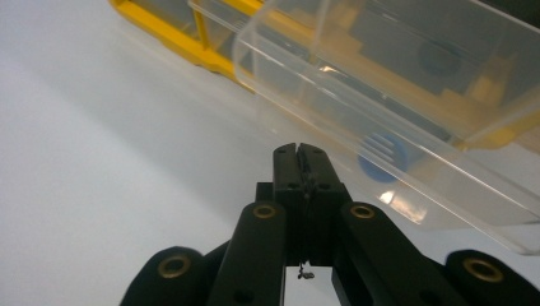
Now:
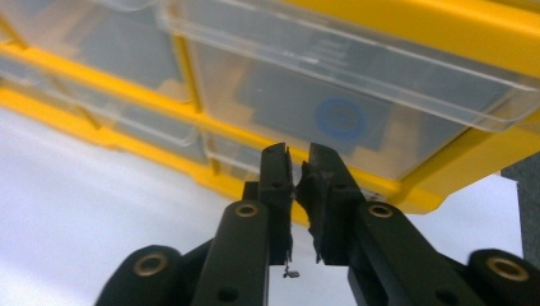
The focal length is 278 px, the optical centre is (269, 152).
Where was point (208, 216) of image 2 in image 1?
[281, 142]
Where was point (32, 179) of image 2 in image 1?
[145, 81]
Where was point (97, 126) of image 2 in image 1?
[205, 47]
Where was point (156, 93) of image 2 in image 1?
[285, 18]
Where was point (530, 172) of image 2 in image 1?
out of view
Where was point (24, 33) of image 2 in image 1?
out of view
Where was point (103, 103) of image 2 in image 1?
[235, 21]
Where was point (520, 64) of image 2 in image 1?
out of view
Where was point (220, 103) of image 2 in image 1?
[343, 32]
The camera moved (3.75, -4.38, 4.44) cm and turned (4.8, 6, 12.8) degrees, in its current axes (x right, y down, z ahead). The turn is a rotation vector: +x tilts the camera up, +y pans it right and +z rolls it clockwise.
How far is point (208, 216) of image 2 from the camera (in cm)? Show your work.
Match in image 1: (281, 142)
Lens distortion: small
Corrected for the turn = (281, 142) rotated by (-4.8, -6, -12.8) degrees = (252, 166)
Shift in y = 166 - 216 = -50 px
Pixels from centre = 166 - 152 = 14 px
Depth = (focal length * move down - pixels from centre * move ahead) / shift = (278 * (-4.38) - 14 * 4.44) / (-50) = (-1217.64 - 62.16) / (-50) = -1279.8 / (-50) = 25.6 cm
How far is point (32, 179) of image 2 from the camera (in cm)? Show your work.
Match in image 1: (145, 81)
Lens distortion: small
Corrected for the turn = (145, 81) rotated by (-4.8, -6, -12.8) degrees = (100, 135)
Shift in x = 100 - 32 = 68 px
Pixels from centre = 100 - 269 = -169 px
Depth = (focal length * move right - pixels from centre * move ahead) / shift = (278 * 3.75 - (-169) * 4.44) / 68 = (1042.5 - (-750.36)) / 68 = 1792.86 / 68 = 26.4 cm
